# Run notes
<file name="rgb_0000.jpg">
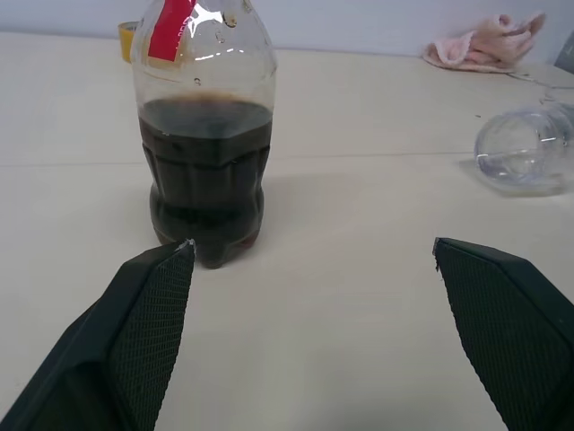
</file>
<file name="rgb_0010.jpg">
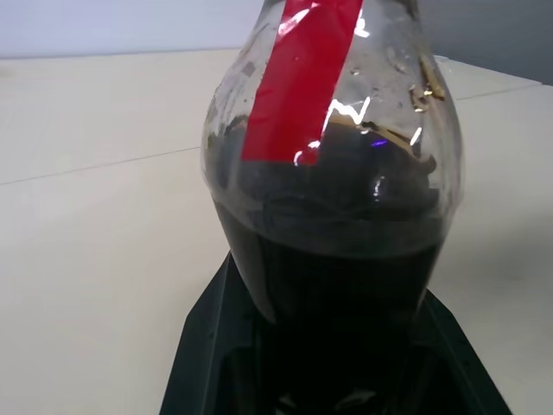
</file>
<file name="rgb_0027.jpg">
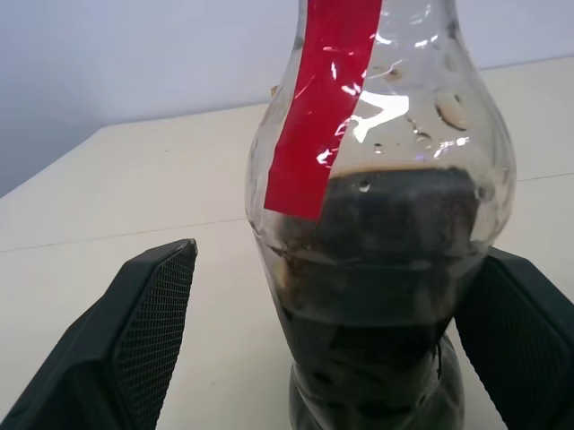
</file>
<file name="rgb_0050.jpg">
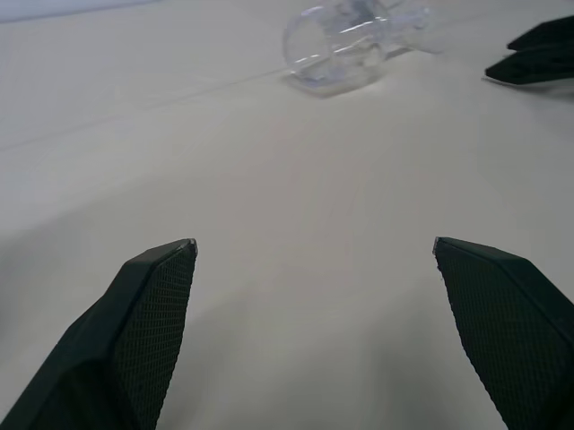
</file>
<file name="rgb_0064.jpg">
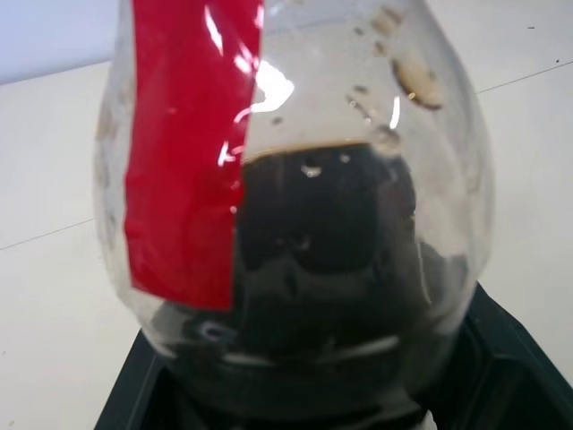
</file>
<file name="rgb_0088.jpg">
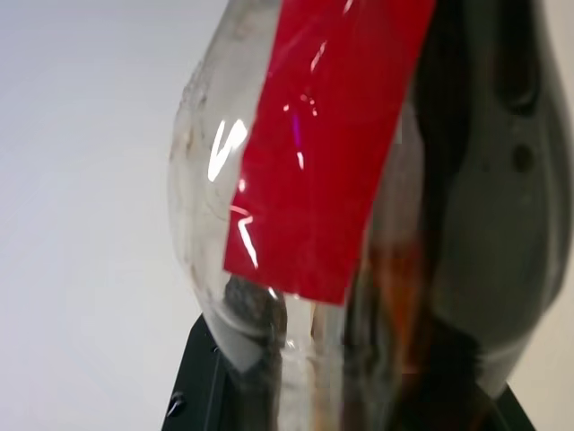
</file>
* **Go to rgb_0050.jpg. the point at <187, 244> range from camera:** 10 cm
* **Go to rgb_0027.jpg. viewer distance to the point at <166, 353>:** 8 cm
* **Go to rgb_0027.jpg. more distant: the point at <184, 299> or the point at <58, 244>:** the point at <58, 244>
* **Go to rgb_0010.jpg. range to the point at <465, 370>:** 6 cm
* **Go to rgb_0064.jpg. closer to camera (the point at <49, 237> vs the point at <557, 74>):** the point at <49, 237>
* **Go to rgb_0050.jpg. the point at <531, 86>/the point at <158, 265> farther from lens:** the point at <531, 86>
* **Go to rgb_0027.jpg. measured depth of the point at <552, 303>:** 6 cm
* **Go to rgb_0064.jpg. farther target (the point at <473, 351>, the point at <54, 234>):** the point at <54, 234>
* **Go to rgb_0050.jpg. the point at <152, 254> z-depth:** 8 cm
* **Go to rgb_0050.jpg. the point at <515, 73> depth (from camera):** 31 cm
